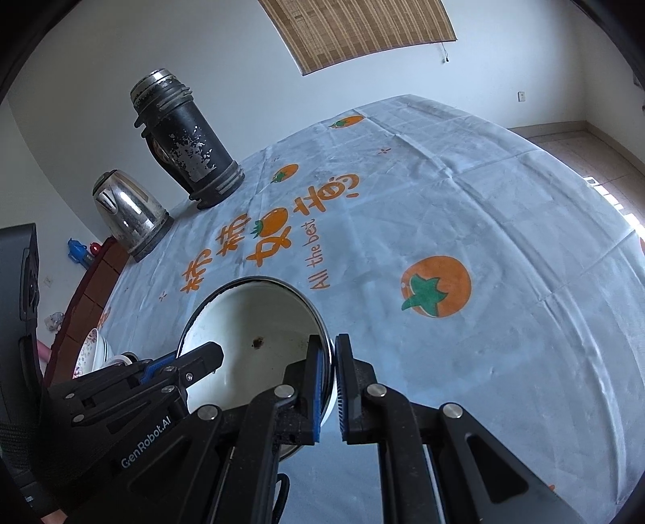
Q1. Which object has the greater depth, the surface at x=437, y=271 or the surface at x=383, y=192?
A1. surface at x=383, y=192

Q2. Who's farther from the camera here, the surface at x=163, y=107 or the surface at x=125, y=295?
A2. surface at x=125, y=295

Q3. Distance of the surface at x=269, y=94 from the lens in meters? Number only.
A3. 1.259

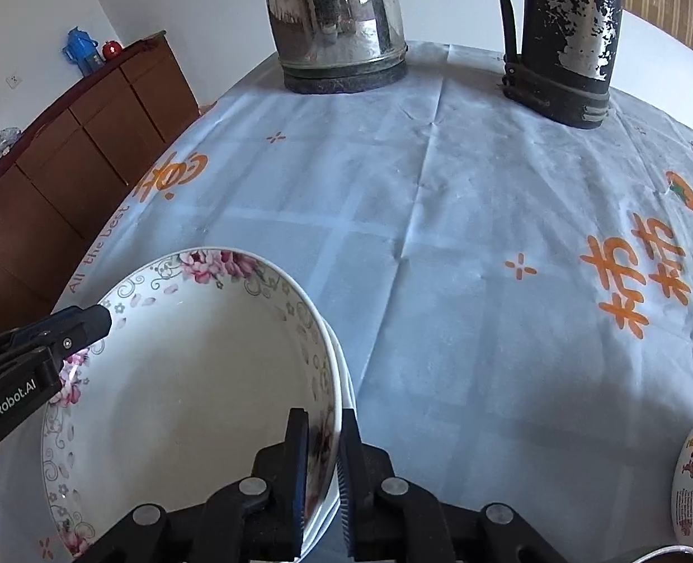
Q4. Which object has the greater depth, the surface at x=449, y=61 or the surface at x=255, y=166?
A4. surface at x=449, y=61

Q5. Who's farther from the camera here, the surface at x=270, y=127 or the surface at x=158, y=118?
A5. surface at x=158, y=118

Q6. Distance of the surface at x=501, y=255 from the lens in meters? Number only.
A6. 0.204

